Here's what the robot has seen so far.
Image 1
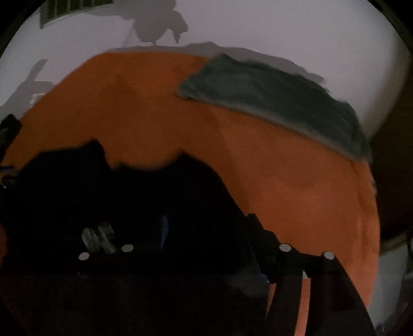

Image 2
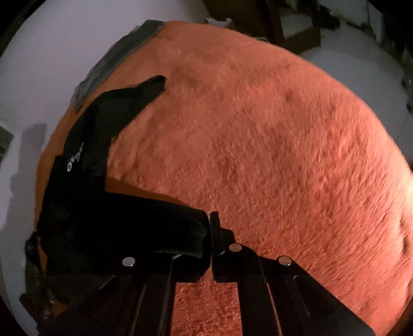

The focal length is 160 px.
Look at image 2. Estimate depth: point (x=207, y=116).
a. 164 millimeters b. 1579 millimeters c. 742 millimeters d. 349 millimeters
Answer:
a.
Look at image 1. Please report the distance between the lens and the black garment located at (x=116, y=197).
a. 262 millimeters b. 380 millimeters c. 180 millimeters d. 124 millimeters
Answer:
c.
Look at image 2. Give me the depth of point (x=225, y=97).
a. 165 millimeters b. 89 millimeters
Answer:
a.
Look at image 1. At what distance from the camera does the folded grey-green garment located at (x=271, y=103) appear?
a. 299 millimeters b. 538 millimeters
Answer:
a.
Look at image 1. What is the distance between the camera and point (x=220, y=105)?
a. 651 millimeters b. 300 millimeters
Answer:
b.
